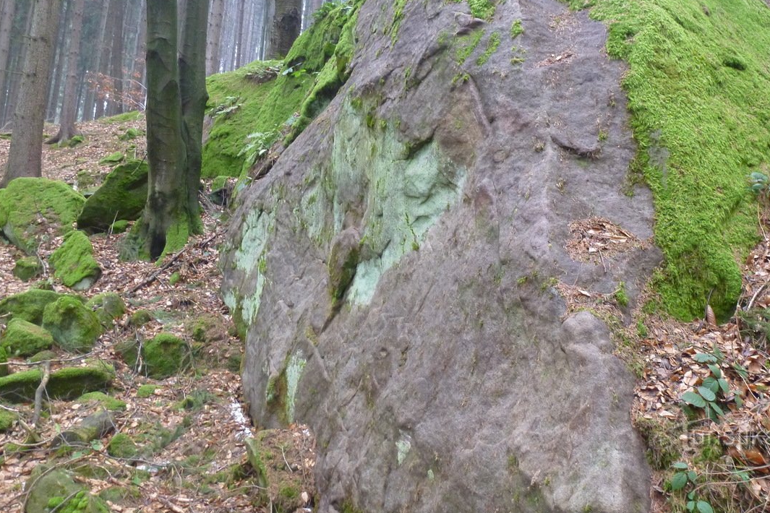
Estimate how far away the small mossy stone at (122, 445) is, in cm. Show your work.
Edges: (107, 447), (137, 447)
True size ≈ 24.7 cm
Apparent size = 137 - 107 = 30 px
Focal length ≈ 570 px
Depth = focal length * true size / apparent size = 570 * 24.7 / 30 = 469.3 cm
